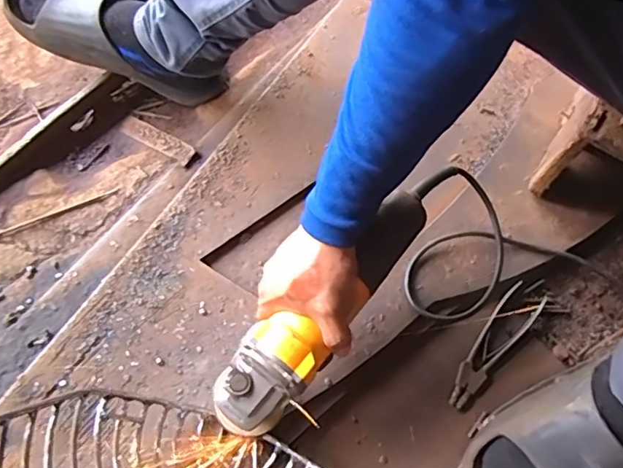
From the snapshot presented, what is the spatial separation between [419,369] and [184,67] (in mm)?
430

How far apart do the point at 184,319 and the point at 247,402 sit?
0.139 m

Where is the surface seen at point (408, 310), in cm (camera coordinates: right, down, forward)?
(10.5, 8.3, 57.4)

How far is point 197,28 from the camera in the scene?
22.64 inches

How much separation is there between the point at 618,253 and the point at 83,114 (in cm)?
69.4

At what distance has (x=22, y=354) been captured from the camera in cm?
54.6

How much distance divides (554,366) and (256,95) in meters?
0.482

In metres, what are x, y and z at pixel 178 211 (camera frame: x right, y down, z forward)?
(-0.152, -0.026, 0.605)

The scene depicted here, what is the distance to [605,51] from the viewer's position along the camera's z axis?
42.3 cm

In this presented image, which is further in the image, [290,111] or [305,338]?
[290,111]

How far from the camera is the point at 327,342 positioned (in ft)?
1.487

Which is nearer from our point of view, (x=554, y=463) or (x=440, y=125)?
(x=440, y=125)

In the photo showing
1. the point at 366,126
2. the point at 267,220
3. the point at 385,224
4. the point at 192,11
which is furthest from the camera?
the point at 267,220

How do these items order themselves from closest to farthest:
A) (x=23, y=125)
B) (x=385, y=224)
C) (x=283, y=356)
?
(x=283, y=356)
(x=385, y=224)
(x=23, y=125)

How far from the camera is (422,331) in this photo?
1.884 feet

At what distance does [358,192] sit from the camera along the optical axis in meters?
0.420

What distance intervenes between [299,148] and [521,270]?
29.8cm

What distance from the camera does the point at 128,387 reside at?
522 millimetres

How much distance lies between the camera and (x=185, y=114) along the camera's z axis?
2.340ft

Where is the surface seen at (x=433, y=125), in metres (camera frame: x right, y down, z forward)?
(0.093, -0.083, 0.403)

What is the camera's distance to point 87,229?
62.1cm

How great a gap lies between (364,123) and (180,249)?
28.3 centimetres

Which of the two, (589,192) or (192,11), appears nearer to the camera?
(192,11)
